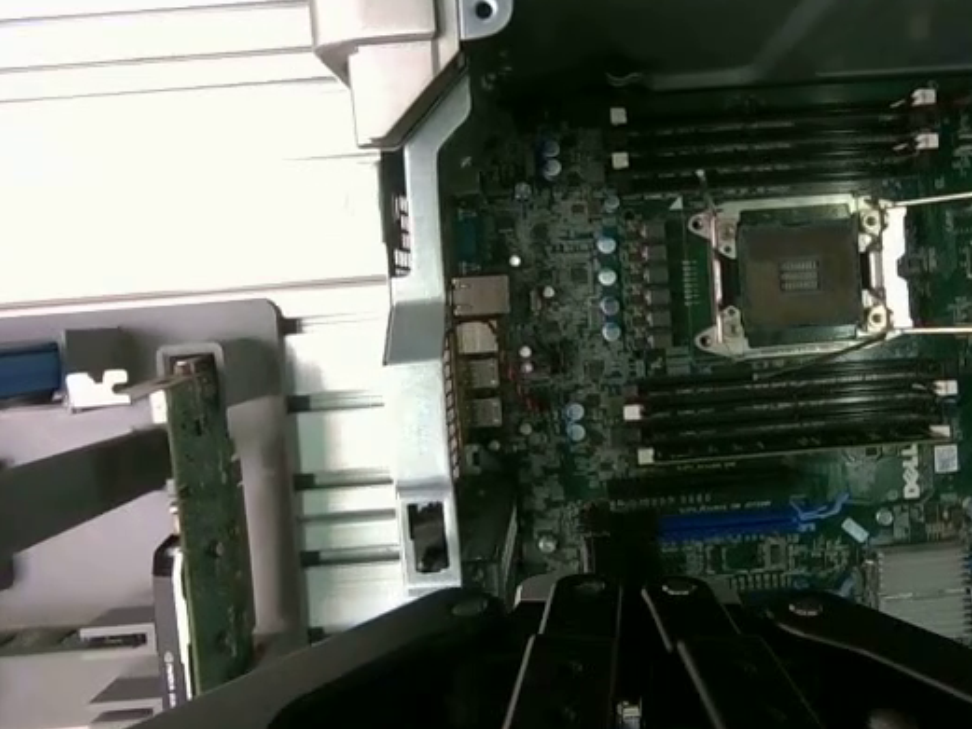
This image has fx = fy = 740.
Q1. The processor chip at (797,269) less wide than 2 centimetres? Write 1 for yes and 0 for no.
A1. 0

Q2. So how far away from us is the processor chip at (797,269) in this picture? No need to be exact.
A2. Roughly 0.35 metres.

